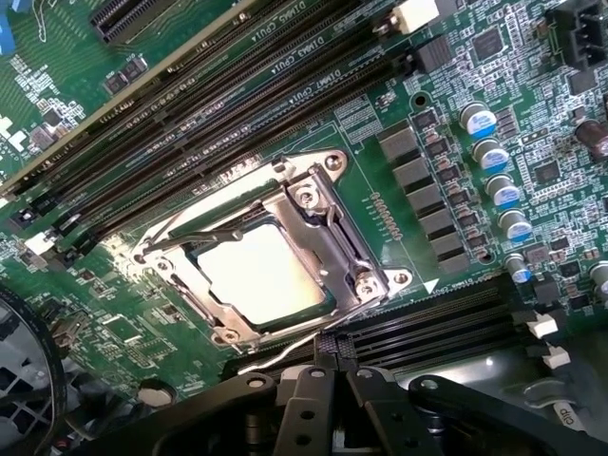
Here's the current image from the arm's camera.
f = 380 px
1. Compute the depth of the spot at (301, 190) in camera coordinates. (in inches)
4.9 in
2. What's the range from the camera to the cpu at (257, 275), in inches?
5.8 in
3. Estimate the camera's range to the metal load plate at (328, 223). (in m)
0.133 m
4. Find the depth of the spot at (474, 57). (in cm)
10.3 cm
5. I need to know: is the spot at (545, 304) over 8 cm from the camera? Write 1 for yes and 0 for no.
1
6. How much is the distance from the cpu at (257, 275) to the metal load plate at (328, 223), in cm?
3.6 cm
